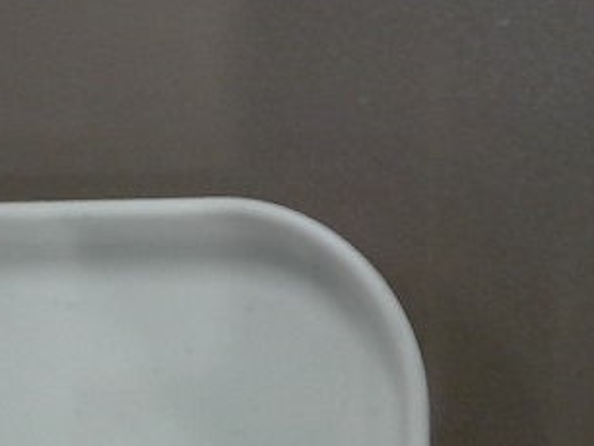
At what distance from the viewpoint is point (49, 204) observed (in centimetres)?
17.6

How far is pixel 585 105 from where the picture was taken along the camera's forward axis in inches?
5.97

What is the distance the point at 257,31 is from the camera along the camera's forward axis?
166 millimetres

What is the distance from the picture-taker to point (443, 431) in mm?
157

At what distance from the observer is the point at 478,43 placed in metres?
0.16

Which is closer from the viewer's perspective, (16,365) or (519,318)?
(519,318)

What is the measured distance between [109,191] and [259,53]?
0.04 m

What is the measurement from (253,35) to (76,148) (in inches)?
1.61

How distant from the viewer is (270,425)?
0.16 metres

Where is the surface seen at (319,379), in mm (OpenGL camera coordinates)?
(4, -28, -163)

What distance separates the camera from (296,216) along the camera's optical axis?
0.534 ft

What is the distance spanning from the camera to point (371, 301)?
15.9cm

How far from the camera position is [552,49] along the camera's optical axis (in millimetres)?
153

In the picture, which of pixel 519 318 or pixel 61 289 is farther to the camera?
pixel 61 289

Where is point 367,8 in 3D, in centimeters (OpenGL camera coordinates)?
(1.3, 3.9, -16.1)

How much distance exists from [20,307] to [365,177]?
2.81 inches

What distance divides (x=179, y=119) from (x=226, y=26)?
0.02 m

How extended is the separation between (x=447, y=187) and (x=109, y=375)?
0.236 ft

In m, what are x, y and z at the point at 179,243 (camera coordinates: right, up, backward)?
(-0.022, -0.004, -0.169)
